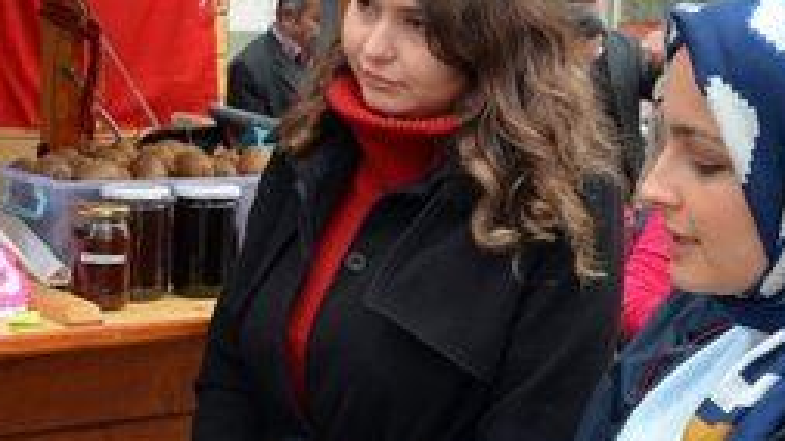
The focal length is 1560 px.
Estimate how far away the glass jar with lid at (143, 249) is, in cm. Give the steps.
Edges: (135, 181), (143, 301)
Actual size ≈ 25.8 cm
Apparent size = sqrt((143 - 135)^2 + (301 - 181)^2) = 120 px
Depth = focal length * actual size / apparent size = 1560 * 25.8 / 120 = 335.4 cm
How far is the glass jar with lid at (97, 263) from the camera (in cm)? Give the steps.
Edges: (105, 203), (101, 311)
Actual size ≈ 22.6 cm
Apparent size = sqrt((105 - 101)^2 + (311 - 203)^2) = 108 px
Depth = focal length * actual size / apparent size = 1560 * 22.6 / 108 = 326.4 cm
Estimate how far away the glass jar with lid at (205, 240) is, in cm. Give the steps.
Edges: (207, 185), (203, 297)
Actual size ≈ 24.5 cm
Apparent size = sqrt((207 - 203)^2 + (297 - 185)^2) = 112 px
Depth = focal length * actual size / apparent size = 1560 * 24.5 / 112 = 341.2 cm
